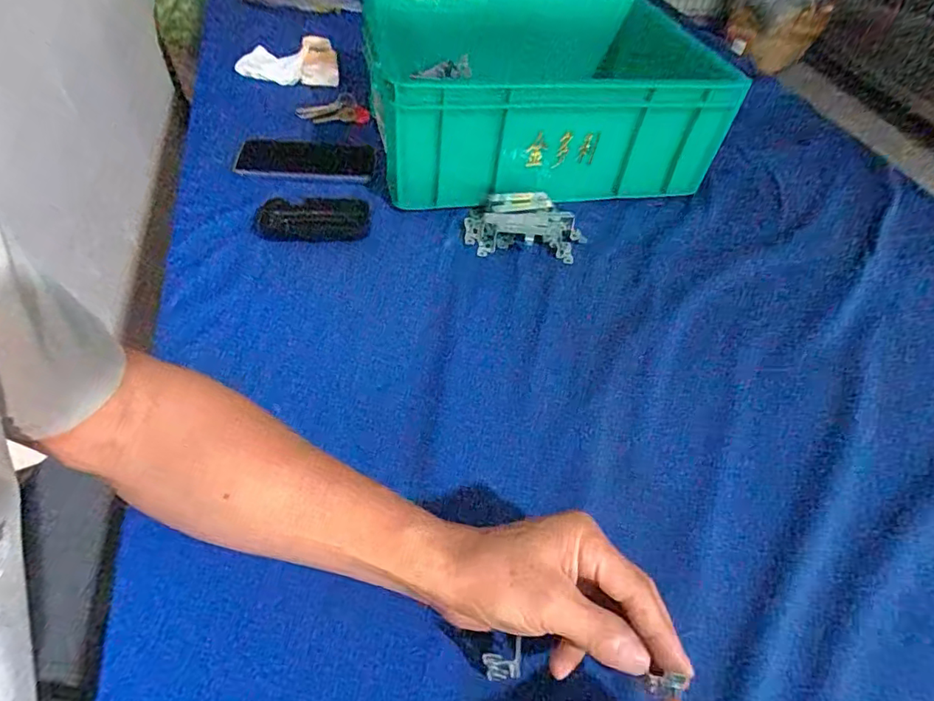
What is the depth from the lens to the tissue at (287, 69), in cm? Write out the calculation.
Edges: (234, 65), (339, 69)
Physical span across the line of sight ≈ 15.8 cm
Span in pixels = √((339 − 234)² + (69 − 65)²) = 105 px
Focal length ≈ 530 px
Distance = focal length × physical span / span in pixels = 530 × 15.8 / 105 = 79.8 cm
